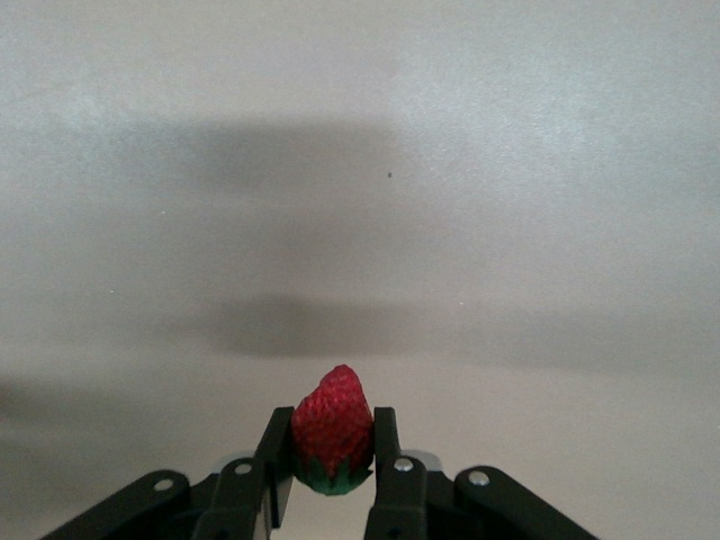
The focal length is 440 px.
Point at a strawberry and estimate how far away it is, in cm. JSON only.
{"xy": [331, 422], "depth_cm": 13.4}
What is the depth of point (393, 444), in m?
0.131
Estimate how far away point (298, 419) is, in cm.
14.0
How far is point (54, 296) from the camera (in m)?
0.255
